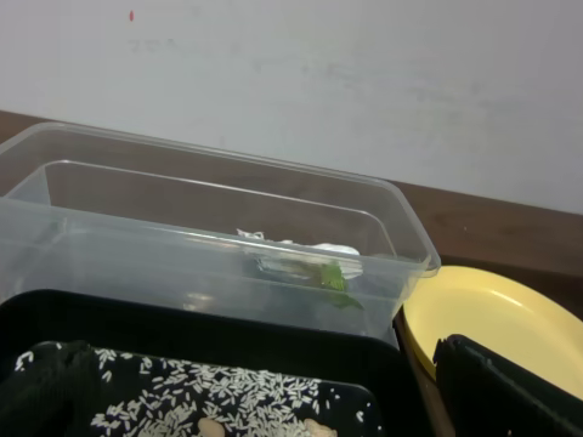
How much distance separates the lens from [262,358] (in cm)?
27.3

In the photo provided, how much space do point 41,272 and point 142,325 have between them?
75 mm

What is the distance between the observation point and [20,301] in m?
0.23

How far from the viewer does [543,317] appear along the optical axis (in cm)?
39.2

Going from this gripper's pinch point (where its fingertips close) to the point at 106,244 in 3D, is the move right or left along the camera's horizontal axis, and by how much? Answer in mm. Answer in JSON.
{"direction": "left", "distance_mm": 107}

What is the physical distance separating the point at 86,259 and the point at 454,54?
0.52m

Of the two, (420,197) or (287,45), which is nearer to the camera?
(287,45)

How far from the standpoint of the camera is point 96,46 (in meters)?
0.51

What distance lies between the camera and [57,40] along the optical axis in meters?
0.51

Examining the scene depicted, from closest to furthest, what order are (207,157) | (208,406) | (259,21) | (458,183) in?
(208,406) → (207,157) → (259,21) → (458,183)

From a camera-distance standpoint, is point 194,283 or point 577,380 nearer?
point 194,283

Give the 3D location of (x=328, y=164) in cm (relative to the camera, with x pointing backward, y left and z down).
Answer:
(-61.5, -5.6, -8.3)

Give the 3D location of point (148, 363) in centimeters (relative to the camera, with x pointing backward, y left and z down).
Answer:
(-26.1, 9.7, 9.9)

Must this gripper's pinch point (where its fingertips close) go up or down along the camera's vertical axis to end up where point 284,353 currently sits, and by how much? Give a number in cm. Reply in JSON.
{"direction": "down", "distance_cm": 6.0}

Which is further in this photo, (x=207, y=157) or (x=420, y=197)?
(x=420, y=197)

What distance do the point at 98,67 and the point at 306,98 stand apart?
0.959 ft

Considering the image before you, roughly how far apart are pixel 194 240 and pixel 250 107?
1.220 feet

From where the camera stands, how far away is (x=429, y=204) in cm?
58.7

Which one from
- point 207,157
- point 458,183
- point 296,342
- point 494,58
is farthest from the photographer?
point 458,183

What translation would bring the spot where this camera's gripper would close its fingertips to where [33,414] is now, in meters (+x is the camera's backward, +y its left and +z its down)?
(0.025, 0.041, 0.003)

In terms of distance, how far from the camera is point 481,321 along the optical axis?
1.250 feet

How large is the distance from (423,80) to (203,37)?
11.98 inches

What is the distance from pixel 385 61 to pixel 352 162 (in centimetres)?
14.9

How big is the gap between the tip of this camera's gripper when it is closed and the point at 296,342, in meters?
0.18

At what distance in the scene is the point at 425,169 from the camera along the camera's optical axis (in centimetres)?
62.5

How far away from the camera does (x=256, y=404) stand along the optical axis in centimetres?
25.5

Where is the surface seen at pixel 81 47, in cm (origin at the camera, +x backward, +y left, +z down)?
(-51.3, 28.4, -23.2)
